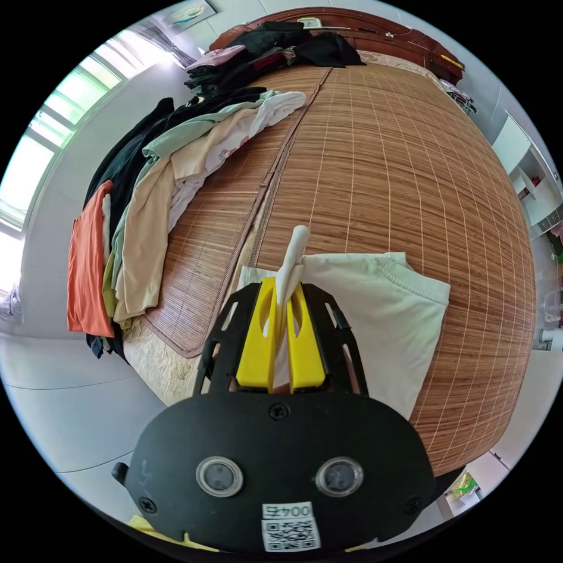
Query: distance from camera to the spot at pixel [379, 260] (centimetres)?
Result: 22.1 cm.
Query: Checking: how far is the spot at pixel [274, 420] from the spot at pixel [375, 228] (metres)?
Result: 0.302 m.
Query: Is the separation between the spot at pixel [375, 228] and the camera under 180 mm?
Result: No.
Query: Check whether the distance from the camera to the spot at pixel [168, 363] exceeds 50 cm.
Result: No.
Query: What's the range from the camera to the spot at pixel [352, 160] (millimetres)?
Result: 288 mm.
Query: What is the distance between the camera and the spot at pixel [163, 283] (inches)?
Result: 13.9 in.
